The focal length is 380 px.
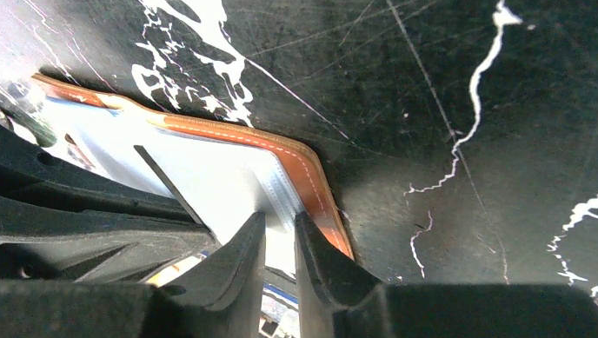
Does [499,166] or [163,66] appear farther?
[163,66]

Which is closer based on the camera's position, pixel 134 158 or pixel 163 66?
pixel 163 66

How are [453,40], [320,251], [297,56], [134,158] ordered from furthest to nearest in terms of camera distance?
1. [134,158]
2. [320,251]
3. [297,56]
4. [453,40]

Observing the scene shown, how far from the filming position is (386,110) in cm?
7.9

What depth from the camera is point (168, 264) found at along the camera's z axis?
18.9 cm

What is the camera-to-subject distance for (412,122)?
78 millimetres

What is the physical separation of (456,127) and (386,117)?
0.014m

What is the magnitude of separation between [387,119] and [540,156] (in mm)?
29

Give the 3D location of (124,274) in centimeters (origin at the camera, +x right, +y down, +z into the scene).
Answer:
(-8.6, 5.2, 18.1)

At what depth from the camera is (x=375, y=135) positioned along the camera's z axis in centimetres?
8.8

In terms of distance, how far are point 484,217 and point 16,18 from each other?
0.171 metres

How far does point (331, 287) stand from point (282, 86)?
0.046 metres

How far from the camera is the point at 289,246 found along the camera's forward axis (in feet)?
0.547

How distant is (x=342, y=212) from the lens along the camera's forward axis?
0.440 ft

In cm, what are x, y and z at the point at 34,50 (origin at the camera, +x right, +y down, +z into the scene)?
(-11.3, -5.0, 15.4)

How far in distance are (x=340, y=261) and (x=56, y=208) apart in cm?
13.5

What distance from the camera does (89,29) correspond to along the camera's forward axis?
4.49 inches

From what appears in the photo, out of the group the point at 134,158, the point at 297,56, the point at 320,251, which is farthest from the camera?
the point at 134,158

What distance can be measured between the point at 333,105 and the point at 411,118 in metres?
0.018

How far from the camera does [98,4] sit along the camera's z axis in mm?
99

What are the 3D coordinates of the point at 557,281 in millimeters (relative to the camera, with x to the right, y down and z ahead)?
(69, 30, 102)

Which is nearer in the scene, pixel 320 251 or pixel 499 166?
pixel 499 166

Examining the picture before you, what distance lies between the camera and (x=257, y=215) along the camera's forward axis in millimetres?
135
